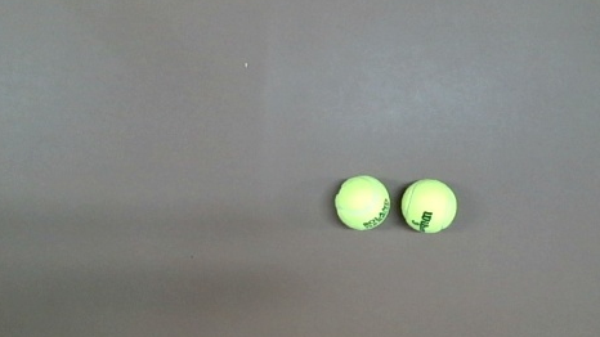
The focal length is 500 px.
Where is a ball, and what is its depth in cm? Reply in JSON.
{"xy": [363, 201], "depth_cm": 59.1}
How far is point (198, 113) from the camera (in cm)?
64.0
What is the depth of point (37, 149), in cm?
64.4
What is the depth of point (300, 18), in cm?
62.8
